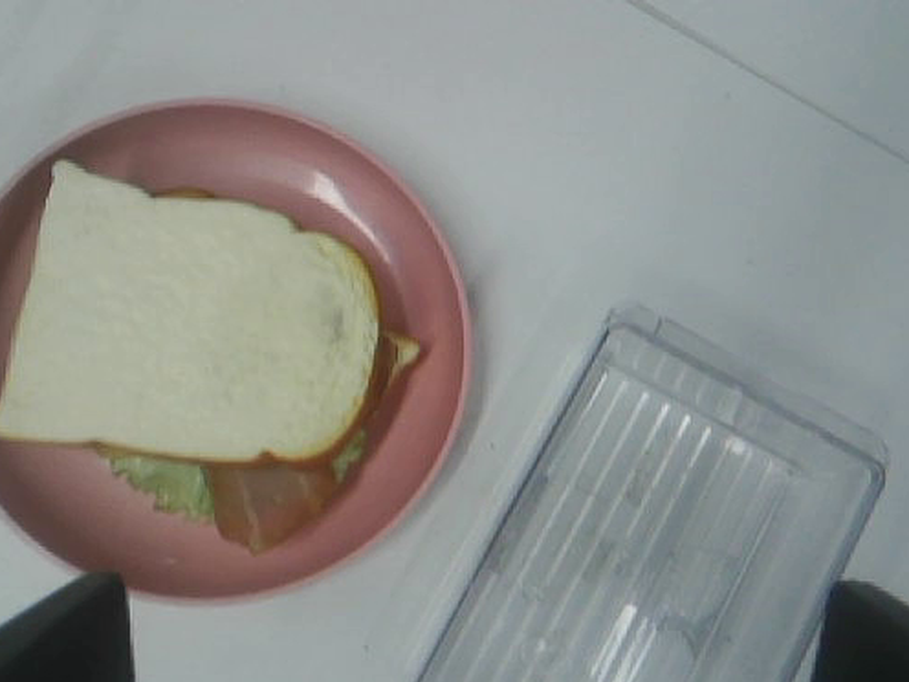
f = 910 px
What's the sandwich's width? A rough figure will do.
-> 5 inches.
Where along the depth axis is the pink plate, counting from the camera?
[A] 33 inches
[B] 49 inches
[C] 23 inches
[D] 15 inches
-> D
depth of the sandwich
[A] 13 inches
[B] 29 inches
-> A
